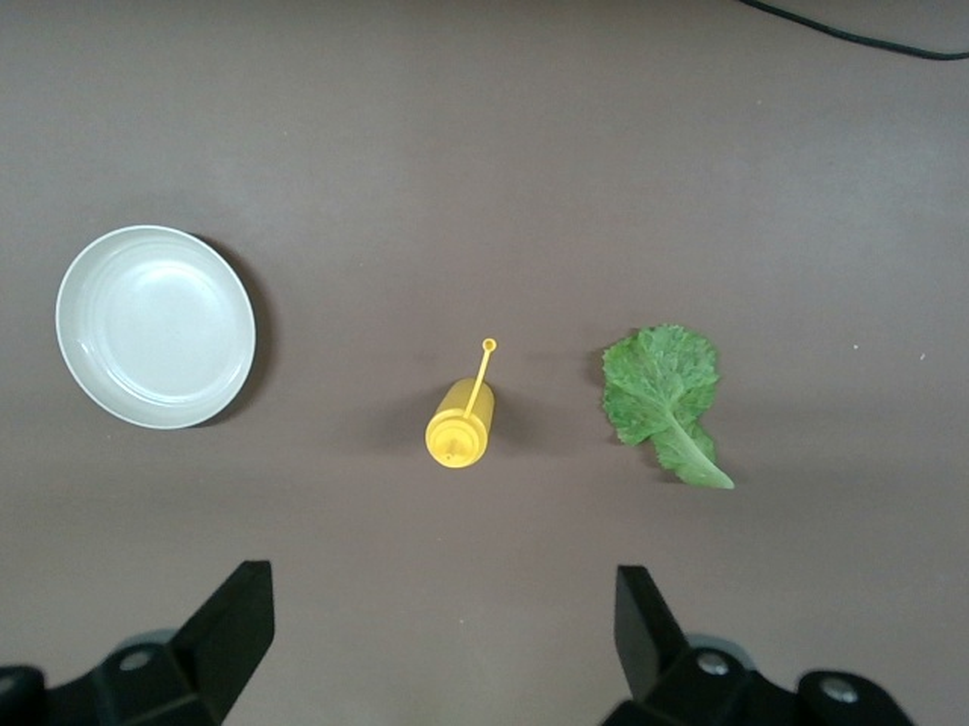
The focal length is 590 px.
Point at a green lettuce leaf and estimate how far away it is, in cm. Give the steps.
Position in the image: (660, 398)
Edge pixels: (652, 327), (671, 472)
Apparent size = sqrt((671 - 652)**2 + (472 - 327)**2) = 146 px
True size ~ 14.3 cm
Depth = focal length * true size / apparent size = 590 * 14.3 / 146 = 57.8 cm
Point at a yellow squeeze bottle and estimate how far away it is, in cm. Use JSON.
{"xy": [459, 430], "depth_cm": 43.7}
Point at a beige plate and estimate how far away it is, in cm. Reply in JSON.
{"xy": [155, 325], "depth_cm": 58.2}
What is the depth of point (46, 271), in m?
0.584
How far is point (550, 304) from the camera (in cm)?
56.9
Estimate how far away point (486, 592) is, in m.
0.621
